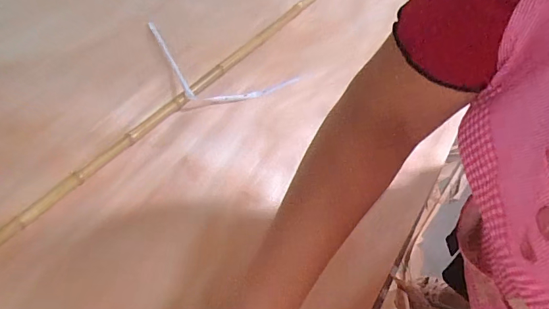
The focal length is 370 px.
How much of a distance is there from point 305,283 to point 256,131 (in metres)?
0.299

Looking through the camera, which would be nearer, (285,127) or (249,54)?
(285,127)

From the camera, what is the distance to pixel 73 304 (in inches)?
16.45

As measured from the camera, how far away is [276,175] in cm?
50.9

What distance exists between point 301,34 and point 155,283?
0.514 m

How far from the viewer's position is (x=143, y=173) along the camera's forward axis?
0.527 meters

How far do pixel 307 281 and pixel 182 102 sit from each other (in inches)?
15.28

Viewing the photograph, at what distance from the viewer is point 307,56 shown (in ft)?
2.226

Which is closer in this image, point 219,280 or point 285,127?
point 219,280

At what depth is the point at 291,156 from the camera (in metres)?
0.529

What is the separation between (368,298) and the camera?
42.1cm

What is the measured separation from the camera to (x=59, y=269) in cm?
44.5

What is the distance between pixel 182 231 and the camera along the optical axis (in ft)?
1.547

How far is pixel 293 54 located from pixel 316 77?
0.253 feet

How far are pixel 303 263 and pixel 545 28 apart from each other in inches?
9.38

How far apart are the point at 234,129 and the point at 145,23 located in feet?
1.284

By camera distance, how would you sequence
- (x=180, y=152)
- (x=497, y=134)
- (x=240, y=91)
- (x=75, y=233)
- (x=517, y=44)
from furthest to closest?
(x=240, y=91) → (x=180, y=152) → (x=75, y=233) → (x=497, y=134) → (x=517, y=44)

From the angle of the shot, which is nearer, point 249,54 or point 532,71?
point 532,71

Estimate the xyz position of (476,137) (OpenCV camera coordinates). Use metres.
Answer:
(0.134, -0.012, 0.242)

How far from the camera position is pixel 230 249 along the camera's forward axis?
1.448 ft

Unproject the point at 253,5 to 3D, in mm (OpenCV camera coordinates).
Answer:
(-49, -350, 861)

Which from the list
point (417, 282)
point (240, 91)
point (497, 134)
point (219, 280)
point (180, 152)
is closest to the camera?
point (497, 134)

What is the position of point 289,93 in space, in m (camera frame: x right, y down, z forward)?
(0.026, -0.102, 0.611)
